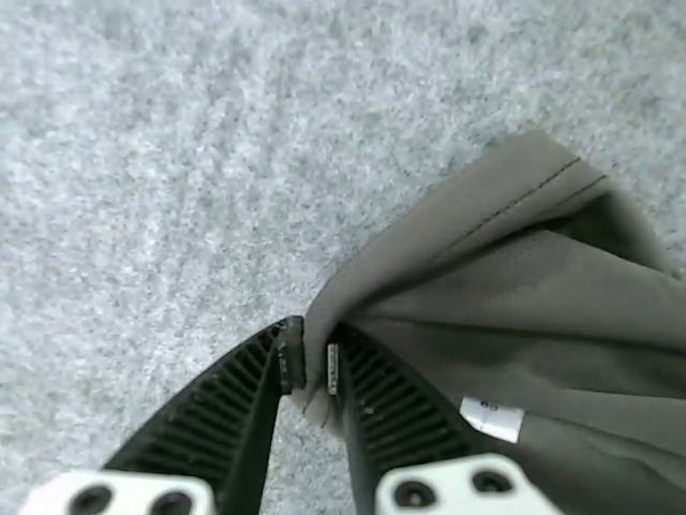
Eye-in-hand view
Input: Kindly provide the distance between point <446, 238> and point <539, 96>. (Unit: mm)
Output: 44 mm.
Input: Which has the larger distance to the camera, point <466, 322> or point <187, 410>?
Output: Point <466, 322>.
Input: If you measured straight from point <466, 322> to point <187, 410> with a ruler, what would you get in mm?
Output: 78 mm.
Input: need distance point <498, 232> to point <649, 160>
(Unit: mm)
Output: 47 mm.
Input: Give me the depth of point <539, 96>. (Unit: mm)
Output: 125 mm.
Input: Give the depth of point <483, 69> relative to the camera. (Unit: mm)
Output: 123 mm.
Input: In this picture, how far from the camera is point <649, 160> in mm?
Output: 130 mm.
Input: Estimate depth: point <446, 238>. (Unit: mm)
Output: 123 mm.
